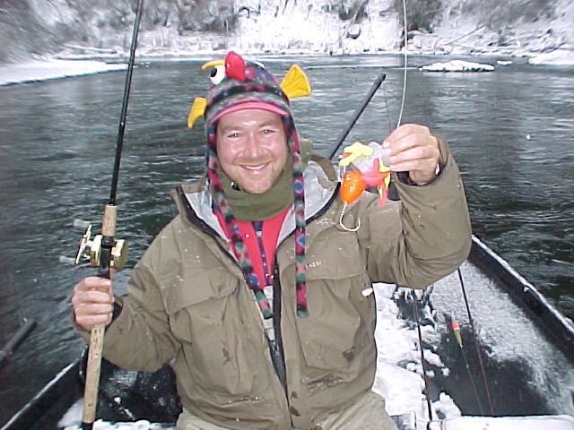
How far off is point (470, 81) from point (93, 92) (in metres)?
20.4

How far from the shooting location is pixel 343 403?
241cm

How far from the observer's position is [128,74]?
2.52m

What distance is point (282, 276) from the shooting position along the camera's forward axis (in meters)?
2.35

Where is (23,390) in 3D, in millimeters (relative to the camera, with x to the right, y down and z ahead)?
(-2647, 1763, 5500)

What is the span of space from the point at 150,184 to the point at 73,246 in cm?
345

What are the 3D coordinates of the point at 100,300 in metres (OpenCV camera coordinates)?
(-0.75, 0.34, 2.19)

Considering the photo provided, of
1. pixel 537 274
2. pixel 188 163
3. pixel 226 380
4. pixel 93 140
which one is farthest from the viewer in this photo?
pixel 93 140

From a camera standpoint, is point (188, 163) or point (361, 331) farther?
point (188, 163)

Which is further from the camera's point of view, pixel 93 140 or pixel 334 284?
pixel 93 140

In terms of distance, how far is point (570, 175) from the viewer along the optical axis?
12430 mm

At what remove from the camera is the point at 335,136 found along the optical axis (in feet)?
53.0

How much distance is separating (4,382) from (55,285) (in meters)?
2.17

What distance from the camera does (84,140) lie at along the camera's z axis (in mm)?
16547

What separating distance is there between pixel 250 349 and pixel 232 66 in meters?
1.24

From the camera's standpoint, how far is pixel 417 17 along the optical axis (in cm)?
5769

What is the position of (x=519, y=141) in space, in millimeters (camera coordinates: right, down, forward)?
(6758, -2123, 15883)

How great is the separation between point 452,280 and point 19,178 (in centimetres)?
1060

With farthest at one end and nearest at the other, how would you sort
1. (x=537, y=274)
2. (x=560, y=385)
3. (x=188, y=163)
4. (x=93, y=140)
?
(x=93, y=140) → (x=188, y=163) → (x=537, y=274) → (x=560, y=385)

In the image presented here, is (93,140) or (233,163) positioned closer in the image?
(233,163)

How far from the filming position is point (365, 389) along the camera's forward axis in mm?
2488

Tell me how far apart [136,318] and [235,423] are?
0.64m

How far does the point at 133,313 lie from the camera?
2.45m
